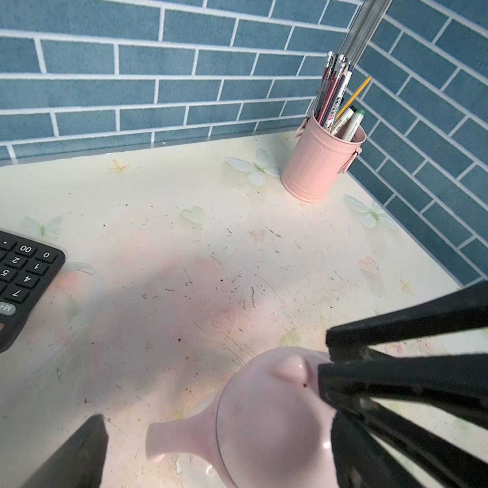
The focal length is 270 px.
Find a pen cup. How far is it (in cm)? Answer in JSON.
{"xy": [323, 155], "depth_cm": 42.8}
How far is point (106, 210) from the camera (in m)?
0.366
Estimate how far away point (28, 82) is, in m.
0.339
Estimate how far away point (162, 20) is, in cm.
36.5
